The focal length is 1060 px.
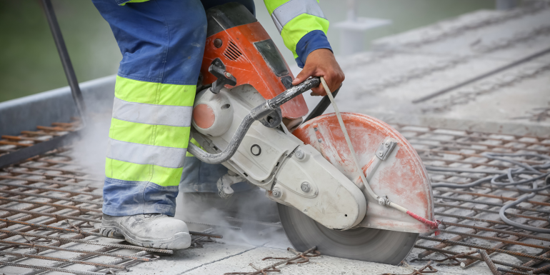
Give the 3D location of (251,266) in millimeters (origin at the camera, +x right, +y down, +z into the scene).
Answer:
(-81, 438, 3617)

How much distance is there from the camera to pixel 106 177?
4031 millimetres

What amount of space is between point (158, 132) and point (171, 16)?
43 cm

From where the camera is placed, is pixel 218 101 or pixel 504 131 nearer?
pixel 218 101

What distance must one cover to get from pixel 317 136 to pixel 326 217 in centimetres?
34

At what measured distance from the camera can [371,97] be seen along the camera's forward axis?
977cm

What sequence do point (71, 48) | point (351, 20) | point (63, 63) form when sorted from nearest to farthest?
point (63, 63)
point (351, 20)
point (71, 48)

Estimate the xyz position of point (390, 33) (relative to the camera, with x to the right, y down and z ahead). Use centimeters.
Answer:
(243, -218, 2236)

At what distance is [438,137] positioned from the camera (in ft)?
23.7

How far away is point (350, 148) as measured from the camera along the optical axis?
12.1ft

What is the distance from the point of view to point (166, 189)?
3.97 meters

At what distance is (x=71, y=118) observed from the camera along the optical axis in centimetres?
804

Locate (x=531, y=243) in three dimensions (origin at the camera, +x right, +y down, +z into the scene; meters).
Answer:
(0.99, 0.41, 4.11)

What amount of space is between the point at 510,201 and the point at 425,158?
1424 millimetres

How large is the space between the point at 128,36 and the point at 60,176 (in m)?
2.08

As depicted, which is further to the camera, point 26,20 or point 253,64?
point 26,20

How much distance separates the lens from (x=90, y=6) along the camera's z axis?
66.3ft

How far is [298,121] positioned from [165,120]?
0.57 metres

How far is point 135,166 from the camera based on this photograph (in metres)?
3.91

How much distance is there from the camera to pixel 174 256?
3.87m

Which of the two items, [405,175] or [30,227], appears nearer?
[405,175]

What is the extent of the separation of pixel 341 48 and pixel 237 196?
10.5 meters

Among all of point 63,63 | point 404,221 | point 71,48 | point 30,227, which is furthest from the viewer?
point 71,48
